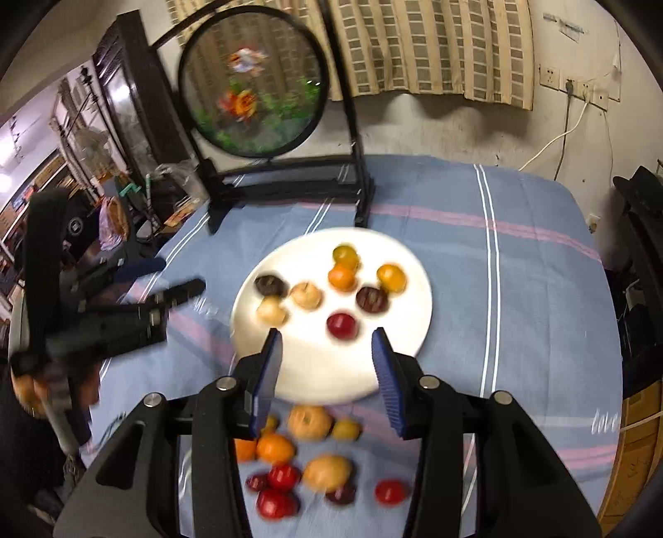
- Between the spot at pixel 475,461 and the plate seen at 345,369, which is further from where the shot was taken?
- The plate seen at 345,369.
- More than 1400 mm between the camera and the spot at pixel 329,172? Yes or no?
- No.
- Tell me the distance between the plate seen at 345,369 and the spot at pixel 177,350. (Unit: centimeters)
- 26.8 cm.
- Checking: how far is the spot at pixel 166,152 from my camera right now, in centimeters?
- 121.6 cm.
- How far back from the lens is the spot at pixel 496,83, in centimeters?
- 49.6 cm.
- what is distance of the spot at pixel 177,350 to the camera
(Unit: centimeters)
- 34.0 cm.
